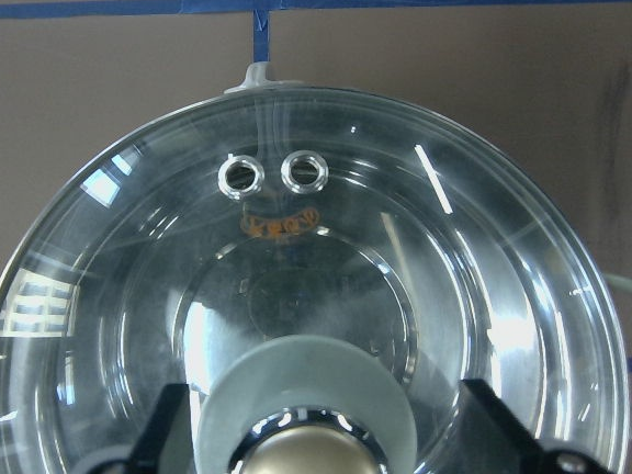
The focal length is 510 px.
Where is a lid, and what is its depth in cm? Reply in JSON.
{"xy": [354, 257], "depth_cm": 28.3}
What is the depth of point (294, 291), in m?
0.286
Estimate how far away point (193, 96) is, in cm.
32.1
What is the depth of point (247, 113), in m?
0.194
